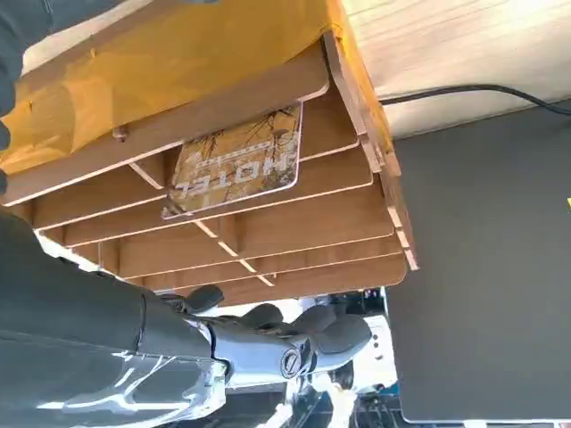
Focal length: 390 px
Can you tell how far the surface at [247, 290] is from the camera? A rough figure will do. The depth is 0.30m.
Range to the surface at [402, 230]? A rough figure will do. I'd estimate 0.21m.
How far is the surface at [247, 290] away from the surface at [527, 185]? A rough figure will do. About 0.23m apart.
